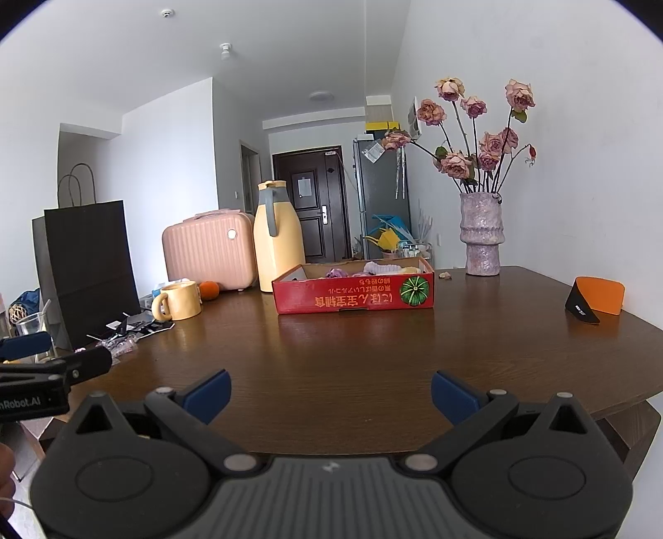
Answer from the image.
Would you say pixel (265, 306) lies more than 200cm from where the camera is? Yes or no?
No
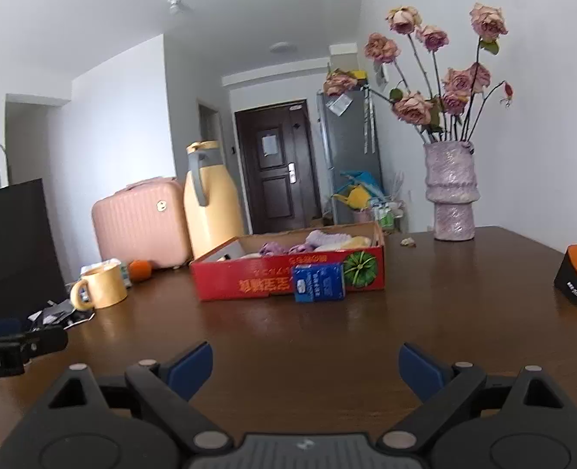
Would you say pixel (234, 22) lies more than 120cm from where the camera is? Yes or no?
Yes
